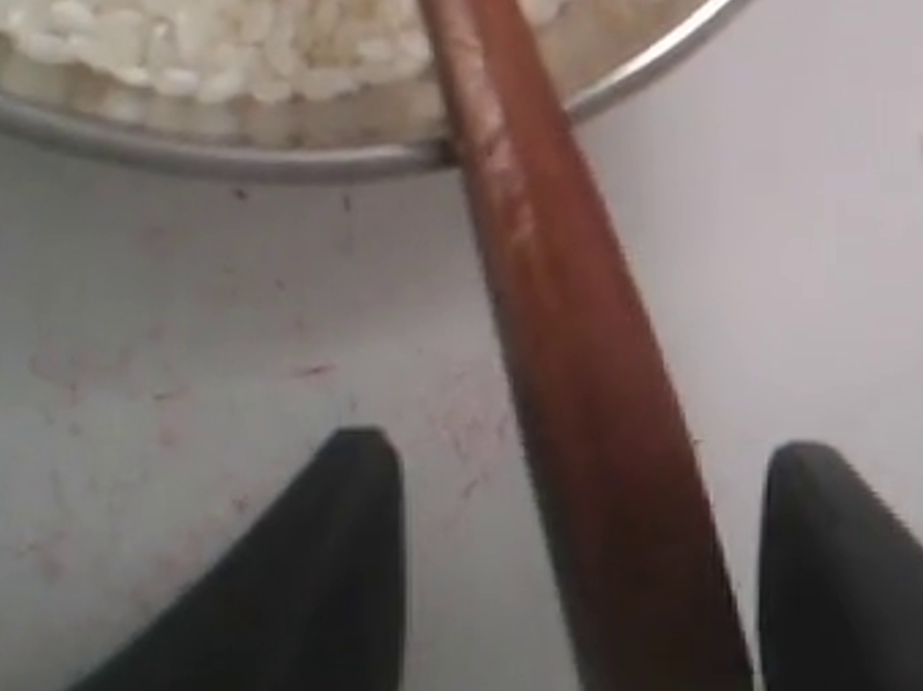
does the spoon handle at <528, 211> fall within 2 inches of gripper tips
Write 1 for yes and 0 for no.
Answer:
1
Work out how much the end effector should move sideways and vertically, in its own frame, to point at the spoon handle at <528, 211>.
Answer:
0.2 inches to the left; 1.3 inches up
